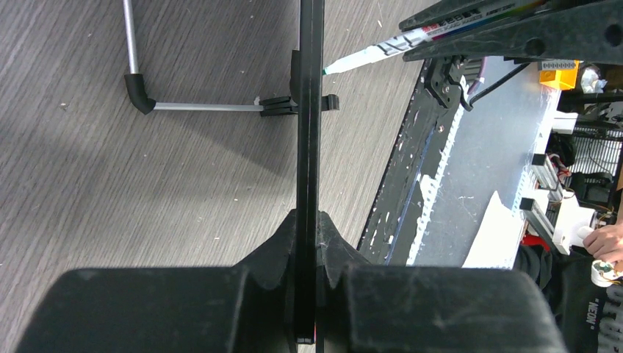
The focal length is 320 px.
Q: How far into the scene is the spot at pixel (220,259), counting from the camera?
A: 26 cm
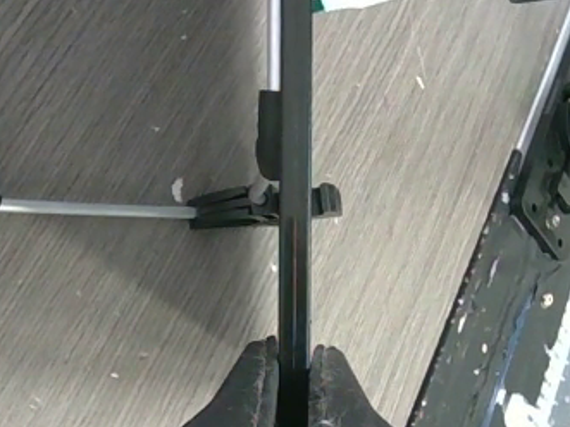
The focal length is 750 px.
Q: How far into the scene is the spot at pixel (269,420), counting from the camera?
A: 10 cm
